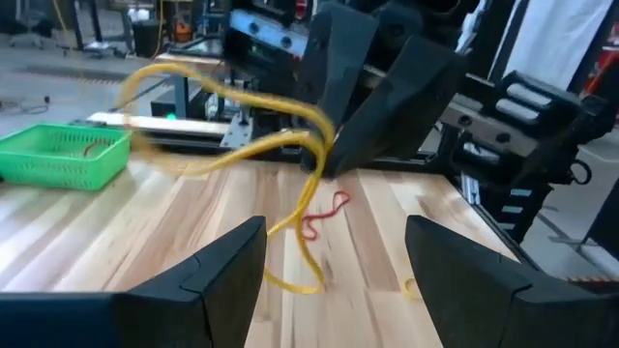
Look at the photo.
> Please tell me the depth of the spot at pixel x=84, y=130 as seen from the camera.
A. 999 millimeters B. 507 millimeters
B. 507 millimeters
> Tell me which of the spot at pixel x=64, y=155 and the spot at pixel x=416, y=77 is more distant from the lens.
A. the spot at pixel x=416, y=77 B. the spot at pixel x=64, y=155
B. the spot at pixel x=64, y=155
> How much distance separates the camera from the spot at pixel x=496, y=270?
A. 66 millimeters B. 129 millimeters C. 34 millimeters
A. 66 millimeters
